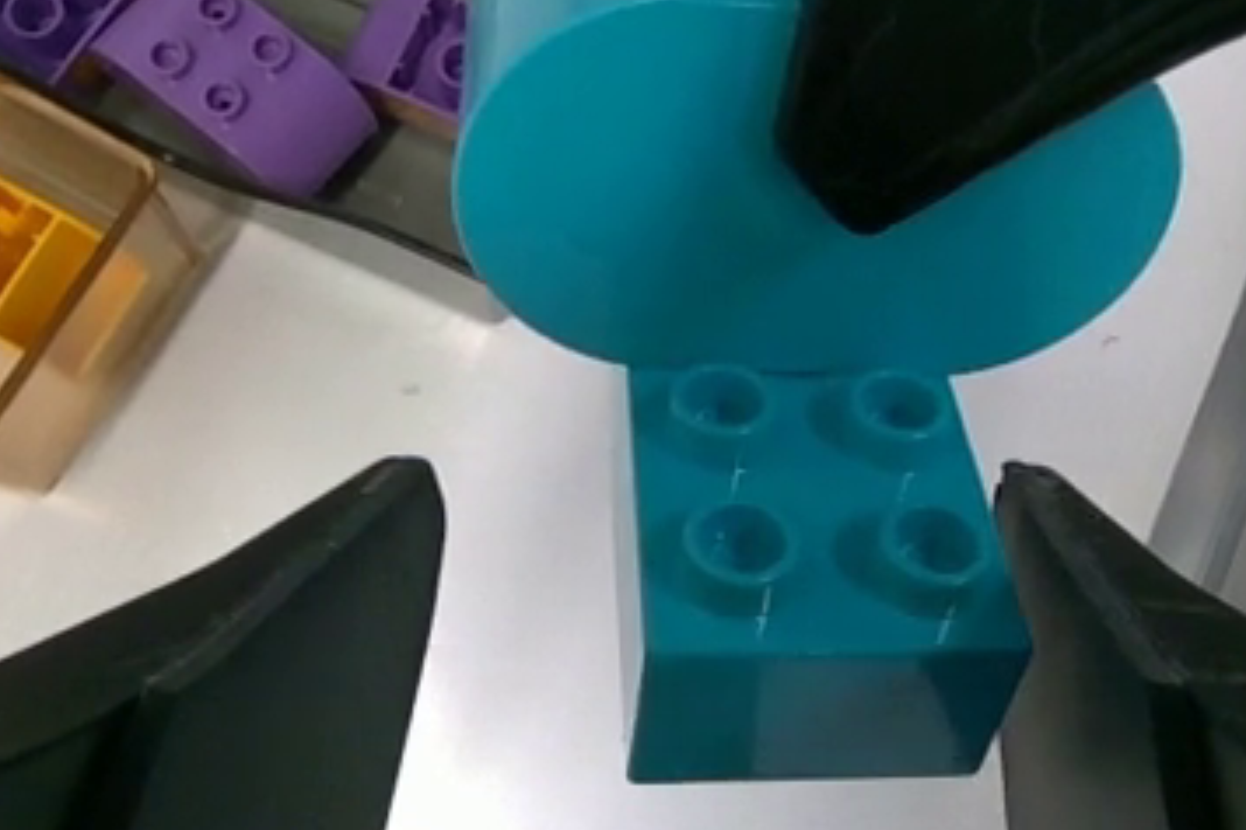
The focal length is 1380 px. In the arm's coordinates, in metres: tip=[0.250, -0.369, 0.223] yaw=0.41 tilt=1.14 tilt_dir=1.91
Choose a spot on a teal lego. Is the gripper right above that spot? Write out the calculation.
Teal lego: pixel (820, 614)
Going straight down, the gripper lands at: (682, 502)
Offset right in the image ≈ 0.007 m
Offset up in the image ≈ -0.015 m
Image right, in the arm's axes = (cos(yaw), sin(yaw)) = (cos(0.41), sin(0.41)) = (0.917, 0.399)
Image up, in the arm's axes = (-sin(yaw), cos(yaw)) = (-0.399, 0.917)
Move = offset right · image right + offset up · image up = 0.007 · (0.917, 0.399) + (-0.015) · (-0.399, 0.917) = (0.012, -0.011) m
New position = tip + move = (0.250, -0.369) + (0.012, -0.011) = (0.262, -0.380) m
Distance to move = √(0.012² + (-0.011)²) = 0.016 m
Lined up (within 0.02 m)? 0.016 < 0.02, so yes
